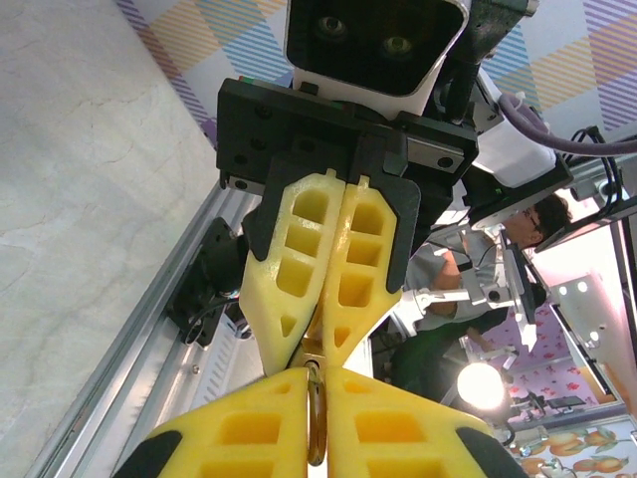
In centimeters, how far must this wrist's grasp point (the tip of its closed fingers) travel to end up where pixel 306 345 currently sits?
2.5

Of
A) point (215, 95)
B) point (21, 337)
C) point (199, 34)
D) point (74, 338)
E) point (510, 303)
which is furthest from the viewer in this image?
point (510, 303)

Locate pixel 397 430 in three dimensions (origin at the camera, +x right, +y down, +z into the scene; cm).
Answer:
(1.6, 3.5, 7.2)

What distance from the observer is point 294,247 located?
129 mm

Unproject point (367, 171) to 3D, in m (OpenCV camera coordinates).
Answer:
(0.019, -0.023, 0.133)

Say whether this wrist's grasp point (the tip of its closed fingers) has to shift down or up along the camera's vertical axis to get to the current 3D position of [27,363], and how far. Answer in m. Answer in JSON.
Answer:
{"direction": "down", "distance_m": 0.053}

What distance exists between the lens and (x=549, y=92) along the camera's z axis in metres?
0.652

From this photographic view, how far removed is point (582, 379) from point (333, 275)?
496.3cm

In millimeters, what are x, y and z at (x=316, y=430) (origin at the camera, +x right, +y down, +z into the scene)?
(1, 41, 84)

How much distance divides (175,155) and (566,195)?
2.263ft

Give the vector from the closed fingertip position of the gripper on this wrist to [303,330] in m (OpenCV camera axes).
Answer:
(-0.004, -0.008, 0.025)

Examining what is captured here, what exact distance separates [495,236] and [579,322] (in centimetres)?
504.0

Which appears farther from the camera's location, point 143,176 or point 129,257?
point 143,176

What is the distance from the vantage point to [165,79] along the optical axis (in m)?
0.602

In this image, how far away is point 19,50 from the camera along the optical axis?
0.372m

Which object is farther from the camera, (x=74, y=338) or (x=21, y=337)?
(x=74, y=338)

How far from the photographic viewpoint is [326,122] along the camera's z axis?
13.8 centimetres

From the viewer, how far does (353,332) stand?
0.119 metres

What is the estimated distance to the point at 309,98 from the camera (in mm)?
142

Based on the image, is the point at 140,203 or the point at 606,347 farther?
the point at 606,347

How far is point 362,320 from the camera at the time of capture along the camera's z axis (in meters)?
0.121

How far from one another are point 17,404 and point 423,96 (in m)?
0.313

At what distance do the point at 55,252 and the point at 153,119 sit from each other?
269 millimetres

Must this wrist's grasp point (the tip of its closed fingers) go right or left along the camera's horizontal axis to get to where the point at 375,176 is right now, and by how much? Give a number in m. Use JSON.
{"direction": "right", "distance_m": 0.021}

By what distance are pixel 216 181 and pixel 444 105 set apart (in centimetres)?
46.0

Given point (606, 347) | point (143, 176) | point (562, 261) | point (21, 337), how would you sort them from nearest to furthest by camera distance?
point (21, 337) < point (143, 176) < point (562, 261) < point (606, 347)

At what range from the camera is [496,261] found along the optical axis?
0.805 m
